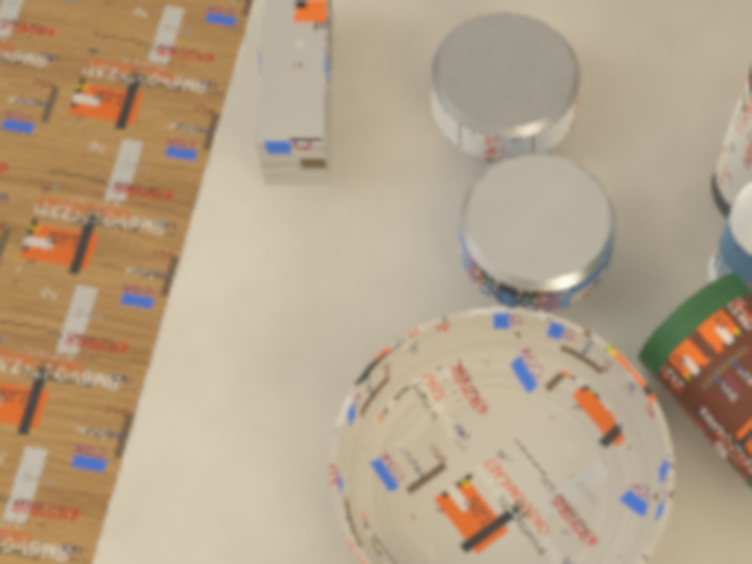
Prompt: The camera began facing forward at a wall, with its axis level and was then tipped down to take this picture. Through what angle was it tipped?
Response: 63°.

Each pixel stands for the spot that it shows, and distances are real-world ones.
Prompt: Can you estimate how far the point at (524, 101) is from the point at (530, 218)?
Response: 2.9 inches.

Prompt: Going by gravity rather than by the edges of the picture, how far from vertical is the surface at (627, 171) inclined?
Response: 90°.

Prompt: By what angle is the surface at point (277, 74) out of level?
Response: 0°.

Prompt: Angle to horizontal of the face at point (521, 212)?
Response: 0°.

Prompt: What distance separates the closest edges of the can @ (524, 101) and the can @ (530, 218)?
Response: 0.4 inches.

